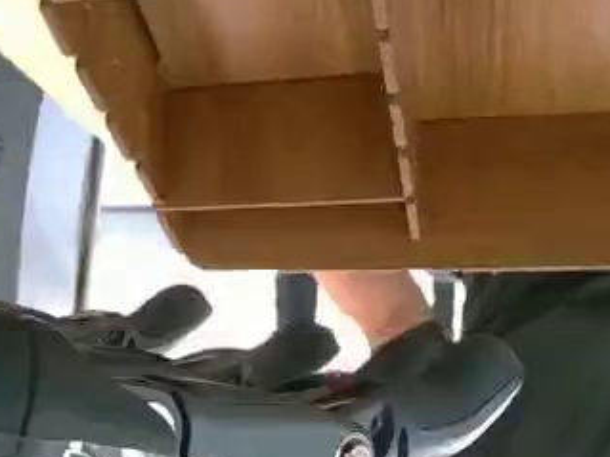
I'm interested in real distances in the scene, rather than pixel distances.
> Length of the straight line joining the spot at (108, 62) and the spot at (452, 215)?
5.5 in
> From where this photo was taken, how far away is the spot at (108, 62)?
11.0 in
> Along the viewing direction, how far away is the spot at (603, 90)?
12.1 in
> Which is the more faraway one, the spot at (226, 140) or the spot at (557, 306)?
The spot at (557, 306)
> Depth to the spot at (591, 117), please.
12.5 in
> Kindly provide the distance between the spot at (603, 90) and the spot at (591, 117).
0.5 in
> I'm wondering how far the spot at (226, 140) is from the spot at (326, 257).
2.4 in
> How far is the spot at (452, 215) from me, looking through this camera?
12.5 in
